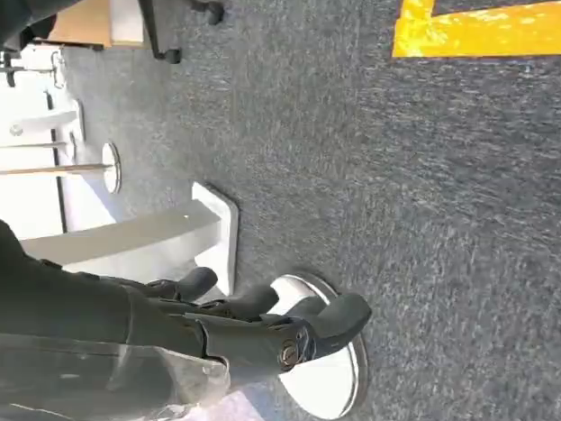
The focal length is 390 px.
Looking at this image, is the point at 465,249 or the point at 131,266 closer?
the point at 465,249

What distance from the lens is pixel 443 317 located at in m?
0.674

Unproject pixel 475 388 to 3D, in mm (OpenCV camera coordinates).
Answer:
(309, 285, 647)

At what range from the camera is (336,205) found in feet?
2.758

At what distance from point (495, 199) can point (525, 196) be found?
0.124 ft

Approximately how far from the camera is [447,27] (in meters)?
0.599

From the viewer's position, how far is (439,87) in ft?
2.048

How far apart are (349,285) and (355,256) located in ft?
0.223

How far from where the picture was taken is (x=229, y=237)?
3.872 ft

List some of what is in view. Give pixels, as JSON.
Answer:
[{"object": "stanchion", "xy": [312, 370]}]

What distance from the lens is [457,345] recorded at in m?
0.660

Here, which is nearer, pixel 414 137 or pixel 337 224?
pixel 414 137

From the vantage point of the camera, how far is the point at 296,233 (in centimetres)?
96.4

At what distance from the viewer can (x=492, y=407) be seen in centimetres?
63.1

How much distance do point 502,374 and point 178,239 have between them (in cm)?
82.9

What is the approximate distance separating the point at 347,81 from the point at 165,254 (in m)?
0.693

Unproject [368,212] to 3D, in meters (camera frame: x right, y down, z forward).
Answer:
(0.168, 0.004, 0.772)

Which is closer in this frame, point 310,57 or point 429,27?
point 429,27
